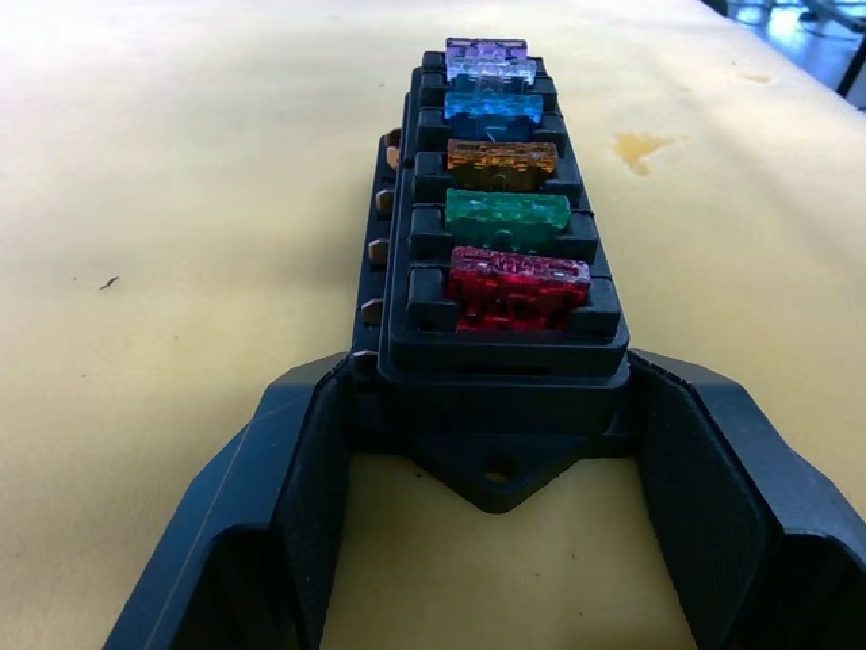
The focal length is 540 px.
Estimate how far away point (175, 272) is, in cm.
12.5
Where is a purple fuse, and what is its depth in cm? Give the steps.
Location: (474, 48)
Edge pixels: (446, 47), (526, 50)
Size in pixels = √((526 − 446)² + (50 − 47)²) = 80 px
Physical size ≈ 2.2 cm
Distance from the camera = focal length × physical size ÷ size in pixels = 540 × 2.2 ÷ 80 = 14.8 cm
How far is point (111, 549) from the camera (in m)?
0.08
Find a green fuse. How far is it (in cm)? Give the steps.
Location: (485, 220)
Edge pixels: (446, 218), (566, 225)
Size in pixels = √((566 − 446)² + (225 − 218)²) = 120 px
Physical size ≈ 2.1 cm
Distance from the camera = focal length × physical size ÷ size in pixels = 540 × 2.1 ÷ 120 = 9.4 cm
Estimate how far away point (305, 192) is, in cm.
14.9
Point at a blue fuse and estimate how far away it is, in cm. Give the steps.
Location: (479, 115)
Edge pixels: (444, 114), (540, 119)
Size in pixels = √((540 − 444)² + (119 − 114)²) = 96 px
Physical size ≈ 2.2 cm
Distance from the camera = focal length × physical size ÷ size in pixels = 540 × 2.2 ÷ 96 = 12.4 cm
